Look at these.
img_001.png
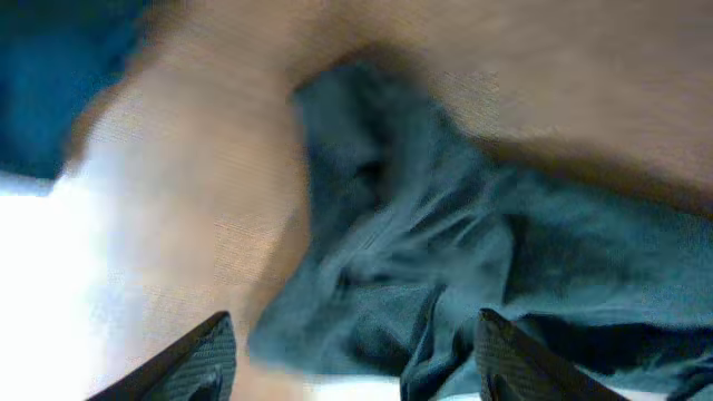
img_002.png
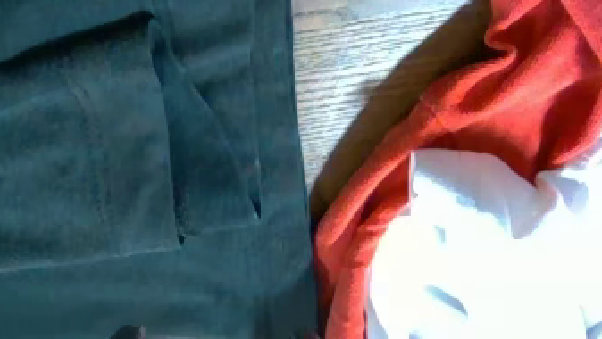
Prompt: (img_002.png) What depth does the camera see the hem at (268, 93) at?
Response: About 18.0 cm

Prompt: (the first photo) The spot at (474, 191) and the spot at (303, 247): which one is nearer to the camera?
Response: The spot at (474, 191)

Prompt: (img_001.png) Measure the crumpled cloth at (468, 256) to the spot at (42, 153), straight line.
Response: About 19.9 cm

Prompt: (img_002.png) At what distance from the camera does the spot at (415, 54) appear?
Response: About 18.4 cm

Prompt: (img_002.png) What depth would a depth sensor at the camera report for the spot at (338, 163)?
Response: About 20.4 cm

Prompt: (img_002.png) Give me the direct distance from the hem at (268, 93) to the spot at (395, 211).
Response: About 6.1 cm

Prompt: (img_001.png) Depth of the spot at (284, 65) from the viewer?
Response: About 16.4 cm

